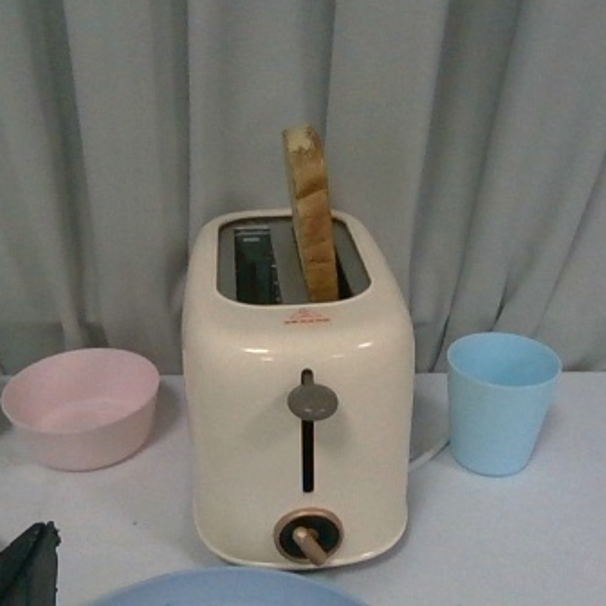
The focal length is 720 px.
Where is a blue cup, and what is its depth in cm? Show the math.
Pixel: (489, 424)
Edge pixels: (504, 334), (504, 475)
Span in pixels = 475 - 334 = 141 px
True span: about 10.2 cm
Distance from the camera = focal length * true span / span in pixels = 720 * 10.2 / 141 = 52.1 cm
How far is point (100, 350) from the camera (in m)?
0.60
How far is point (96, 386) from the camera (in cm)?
60.5
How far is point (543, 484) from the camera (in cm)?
50.8
